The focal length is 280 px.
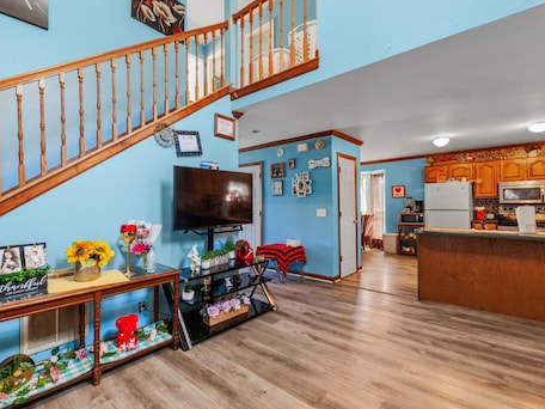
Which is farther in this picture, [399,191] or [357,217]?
[399,191]

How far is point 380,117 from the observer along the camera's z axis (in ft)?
12.4

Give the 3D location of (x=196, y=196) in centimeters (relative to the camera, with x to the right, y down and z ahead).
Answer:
(-74, -7, 261)

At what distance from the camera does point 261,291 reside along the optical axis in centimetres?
375

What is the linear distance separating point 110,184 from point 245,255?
144 centimetres

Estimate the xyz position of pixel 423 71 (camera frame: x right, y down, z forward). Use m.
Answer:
(1.28, -1.14, 2.45)

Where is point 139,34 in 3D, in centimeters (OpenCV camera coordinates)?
(-163, -207, 327)

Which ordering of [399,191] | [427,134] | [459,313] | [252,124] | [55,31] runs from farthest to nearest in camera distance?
[399,191]
[427,134]
[252,124]
[459,313]
[55,31]

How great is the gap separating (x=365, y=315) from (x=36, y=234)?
121 inches

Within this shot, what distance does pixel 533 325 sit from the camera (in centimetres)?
288

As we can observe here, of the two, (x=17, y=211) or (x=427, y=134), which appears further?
(x=427, y=134)

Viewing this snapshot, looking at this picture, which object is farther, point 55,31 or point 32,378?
point 55,31

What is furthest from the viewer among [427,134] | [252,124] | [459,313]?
[427,134]

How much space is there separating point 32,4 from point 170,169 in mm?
1934

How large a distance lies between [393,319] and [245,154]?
3.74 m

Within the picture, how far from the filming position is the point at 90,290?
174cm

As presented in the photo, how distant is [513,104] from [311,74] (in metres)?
2.51

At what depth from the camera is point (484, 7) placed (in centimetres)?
184

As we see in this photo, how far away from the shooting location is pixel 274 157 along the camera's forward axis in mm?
4983

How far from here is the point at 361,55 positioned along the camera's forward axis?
7.62 feet

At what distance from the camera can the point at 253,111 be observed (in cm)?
342

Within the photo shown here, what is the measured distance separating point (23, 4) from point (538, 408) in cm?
486

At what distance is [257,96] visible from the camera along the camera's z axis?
3.08 metres
